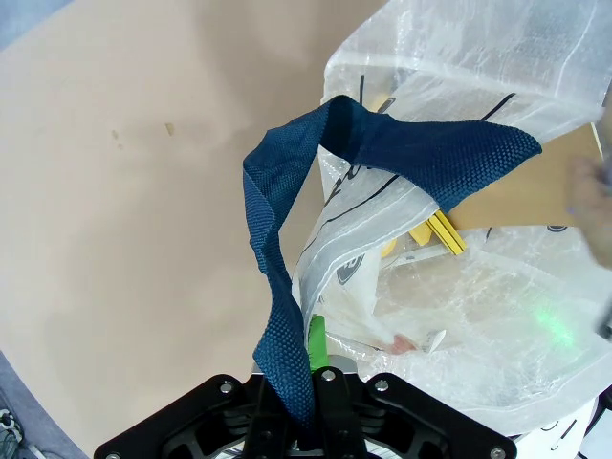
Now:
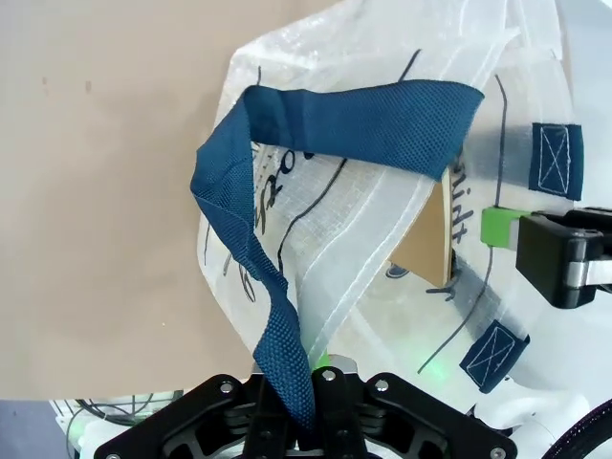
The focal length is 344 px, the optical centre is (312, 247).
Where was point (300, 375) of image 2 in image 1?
on the gripper
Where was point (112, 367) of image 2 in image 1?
hidden
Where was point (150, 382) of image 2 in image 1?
hidden
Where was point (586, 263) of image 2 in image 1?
out of view
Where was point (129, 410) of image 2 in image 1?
hidden
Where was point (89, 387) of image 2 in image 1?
hidden
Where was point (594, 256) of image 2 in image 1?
out of view
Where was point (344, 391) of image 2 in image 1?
on the gripper
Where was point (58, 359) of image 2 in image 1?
hidden
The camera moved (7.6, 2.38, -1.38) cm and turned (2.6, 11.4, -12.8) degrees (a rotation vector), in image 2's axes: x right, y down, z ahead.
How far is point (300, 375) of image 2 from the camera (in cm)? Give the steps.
Match in image 1: it moves with the camera, so can't triangulate
Depth by eye ≈ 9.6 cm
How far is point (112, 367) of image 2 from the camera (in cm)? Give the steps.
Match in image 1: hidden, so can't triangulate
Depth by eye ≈ 39.7 cm
